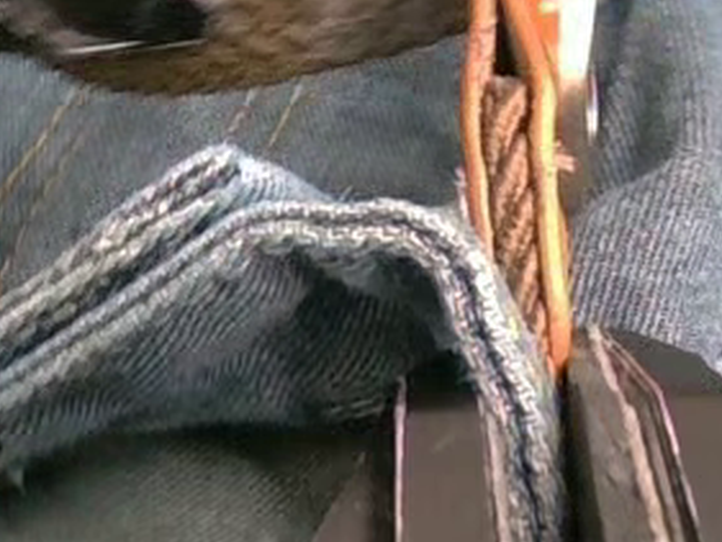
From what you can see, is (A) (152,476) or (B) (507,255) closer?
(B) (507,255)

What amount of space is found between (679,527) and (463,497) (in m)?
0.01

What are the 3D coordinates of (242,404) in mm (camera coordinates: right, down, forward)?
(-11, 13, 98)

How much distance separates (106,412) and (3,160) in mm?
64

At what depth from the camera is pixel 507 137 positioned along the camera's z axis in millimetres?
91

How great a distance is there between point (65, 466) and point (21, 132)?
2.44 inches

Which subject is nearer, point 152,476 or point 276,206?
point 276,206

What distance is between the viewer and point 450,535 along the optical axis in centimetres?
6.4

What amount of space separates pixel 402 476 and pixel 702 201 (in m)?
0.07

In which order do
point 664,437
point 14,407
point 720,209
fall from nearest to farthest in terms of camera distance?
point 664,437, point 14,407, point 720,209

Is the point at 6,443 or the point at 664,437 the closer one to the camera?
the point at 664,437

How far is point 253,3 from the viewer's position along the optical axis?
4.41 inches

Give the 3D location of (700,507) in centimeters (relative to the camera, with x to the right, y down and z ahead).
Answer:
(2.3, 1.6, 6.4)

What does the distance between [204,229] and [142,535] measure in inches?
1.45

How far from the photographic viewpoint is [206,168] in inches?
3.29

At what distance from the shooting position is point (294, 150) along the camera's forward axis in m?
0.14

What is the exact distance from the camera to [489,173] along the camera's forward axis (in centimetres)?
9.0

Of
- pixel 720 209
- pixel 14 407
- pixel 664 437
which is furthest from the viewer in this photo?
pixel 720 209

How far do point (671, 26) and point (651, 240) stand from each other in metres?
0.04

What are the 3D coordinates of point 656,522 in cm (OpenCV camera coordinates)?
(2.0, 1.7, 6.4)

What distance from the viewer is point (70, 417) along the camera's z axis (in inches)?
3.71

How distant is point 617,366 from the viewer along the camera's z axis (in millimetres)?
80

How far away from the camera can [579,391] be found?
0.07 m
